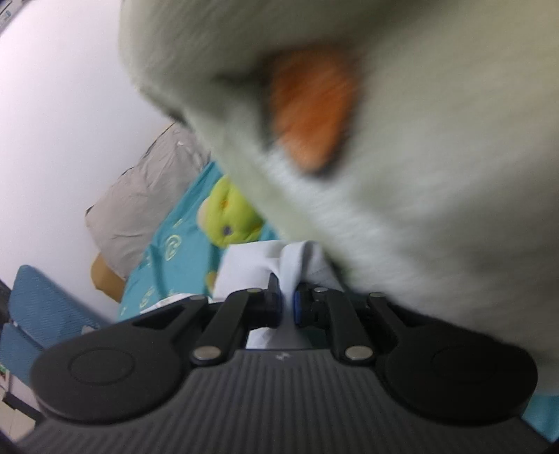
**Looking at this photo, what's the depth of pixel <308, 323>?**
0.092 metres

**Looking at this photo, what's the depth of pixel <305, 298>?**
0.098 metres

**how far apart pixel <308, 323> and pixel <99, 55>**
1.384 metres

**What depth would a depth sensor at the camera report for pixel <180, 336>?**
0.063 metres

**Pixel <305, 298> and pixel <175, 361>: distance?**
0.058 metres

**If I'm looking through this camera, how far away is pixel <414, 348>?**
0.055 metres

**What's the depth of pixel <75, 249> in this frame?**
0.910 metres

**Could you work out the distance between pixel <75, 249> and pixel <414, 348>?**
1.321 metres

